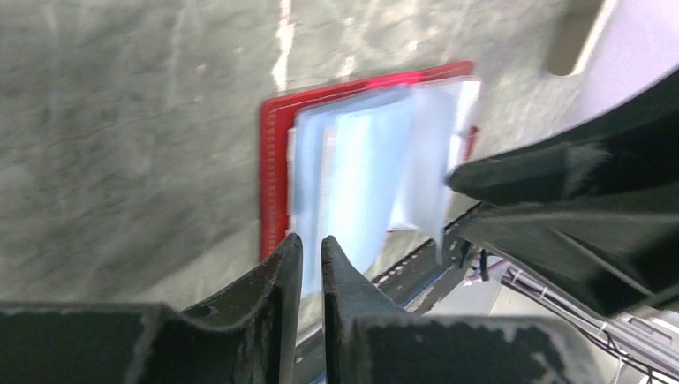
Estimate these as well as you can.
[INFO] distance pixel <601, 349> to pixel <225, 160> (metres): 0.83
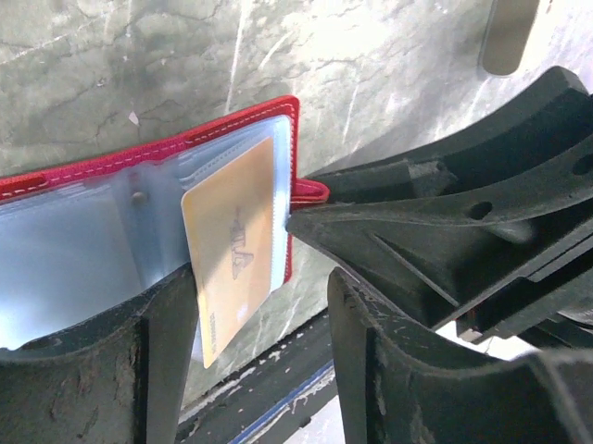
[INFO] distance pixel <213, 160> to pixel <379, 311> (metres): 0.07
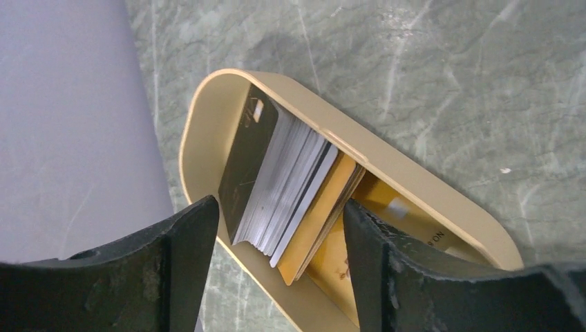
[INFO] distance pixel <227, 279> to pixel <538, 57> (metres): 0.26
